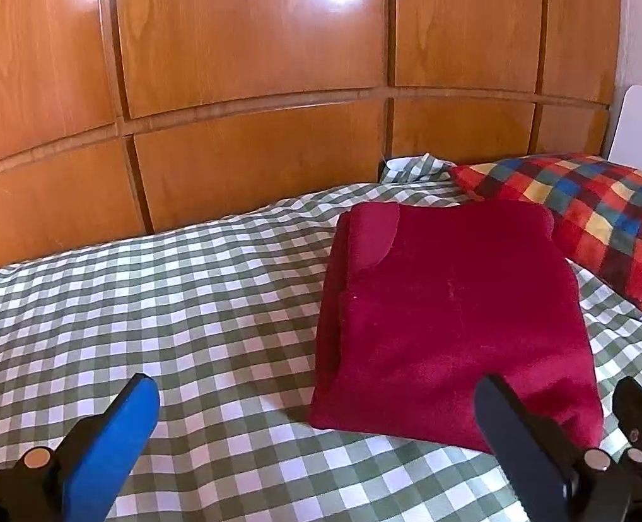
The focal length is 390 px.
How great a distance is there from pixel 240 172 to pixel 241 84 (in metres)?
0.13

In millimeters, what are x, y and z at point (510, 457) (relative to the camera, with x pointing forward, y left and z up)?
(79, -47, -48)

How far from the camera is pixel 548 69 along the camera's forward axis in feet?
2.18

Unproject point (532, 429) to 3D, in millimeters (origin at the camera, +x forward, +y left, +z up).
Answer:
(74, -49, -39)

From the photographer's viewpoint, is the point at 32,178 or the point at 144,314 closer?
the point at 144,314

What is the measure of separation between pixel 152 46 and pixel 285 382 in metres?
0.43

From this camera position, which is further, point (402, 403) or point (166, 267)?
point (166, 267)

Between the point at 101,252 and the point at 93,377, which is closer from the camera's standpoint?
the point at 93,377

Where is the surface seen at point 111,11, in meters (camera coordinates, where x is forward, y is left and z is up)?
(0.355, 0.257, 0.313)

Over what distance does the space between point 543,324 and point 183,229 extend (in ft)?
1.39

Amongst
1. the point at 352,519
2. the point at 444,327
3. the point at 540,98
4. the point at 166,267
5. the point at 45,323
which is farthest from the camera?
the point at 540,98

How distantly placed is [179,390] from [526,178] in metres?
0.51

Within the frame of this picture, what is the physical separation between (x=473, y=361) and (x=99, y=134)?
502 mm

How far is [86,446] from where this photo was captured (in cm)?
6.8

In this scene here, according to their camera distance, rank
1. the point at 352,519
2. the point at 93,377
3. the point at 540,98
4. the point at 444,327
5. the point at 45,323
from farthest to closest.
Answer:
the point at 540,98
the point at 45,323
the point at 93,377
the point at 444,327
the point at 352,519

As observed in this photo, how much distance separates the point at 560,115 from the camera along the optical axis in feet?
2.46

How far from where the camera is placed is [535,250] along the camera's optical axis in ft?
1.00

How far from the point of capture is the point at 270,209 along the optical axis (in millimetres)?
517

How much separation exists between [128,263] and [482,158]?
665 mm

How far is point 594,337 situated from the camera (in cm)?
30.0

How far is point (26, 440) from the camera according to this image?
213 millimetres

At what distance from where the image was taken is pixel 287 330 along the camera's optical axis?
330mm

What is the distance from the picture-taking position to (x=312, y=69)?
0.50 m
